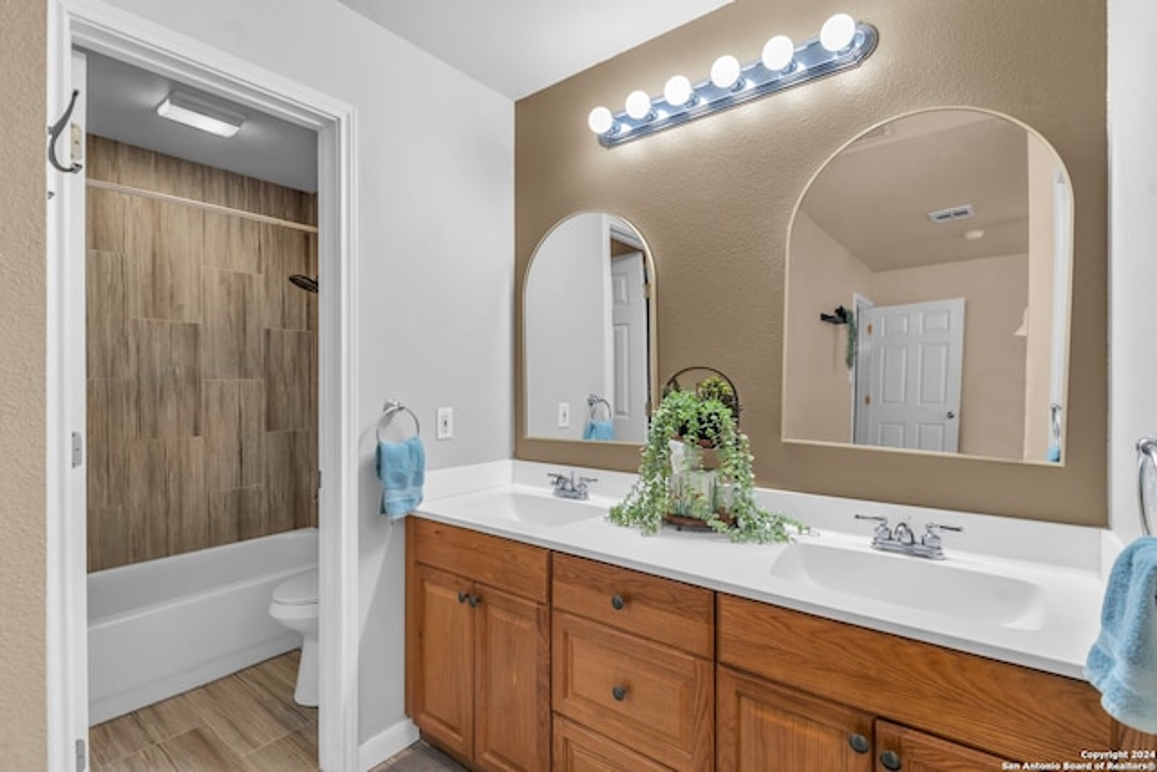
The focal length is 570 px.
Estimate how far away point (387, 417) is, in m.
1.935
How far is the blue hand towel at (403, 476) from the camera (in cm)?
185.9
